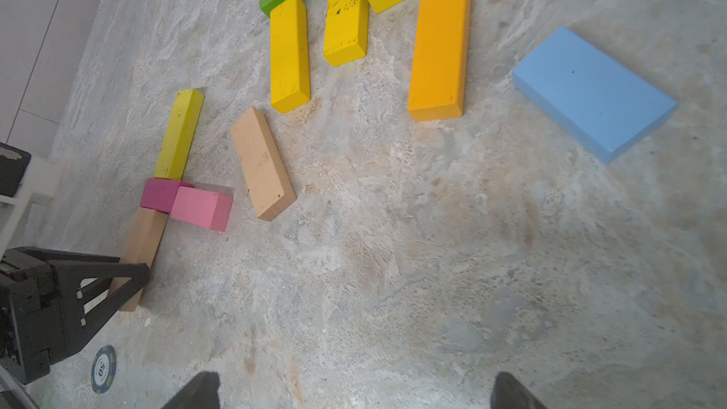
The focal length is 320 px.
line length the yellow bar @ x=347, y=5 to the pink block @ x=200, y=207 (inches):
7.5
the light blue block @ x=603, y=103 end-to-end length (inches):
2.4
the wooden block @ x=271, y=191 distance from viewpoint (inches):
9.3
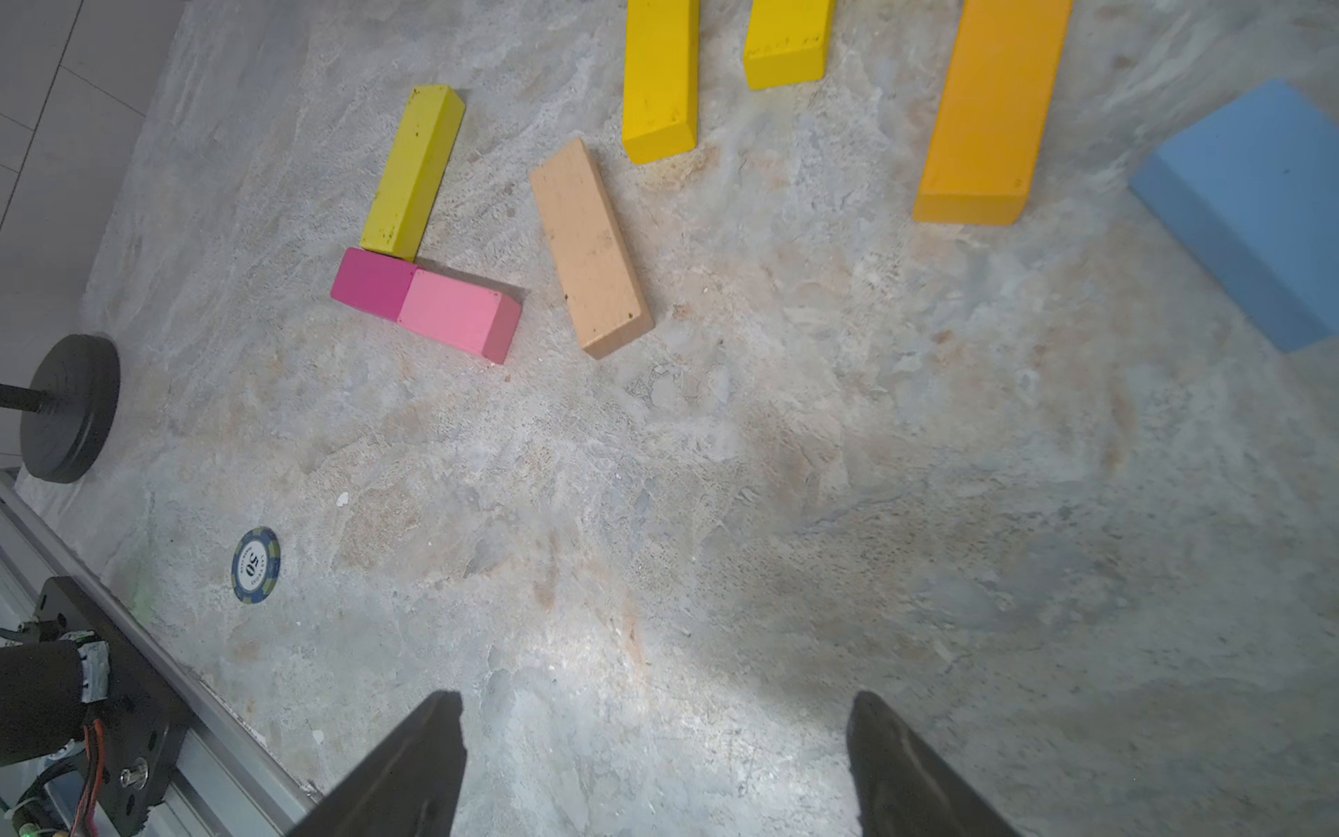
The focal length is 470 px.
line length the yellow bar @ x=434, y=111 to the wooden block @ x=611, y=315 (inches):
6.6
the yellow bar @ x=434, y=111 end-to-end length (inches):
3.6
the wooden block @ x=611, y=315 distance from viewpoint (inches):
7.5
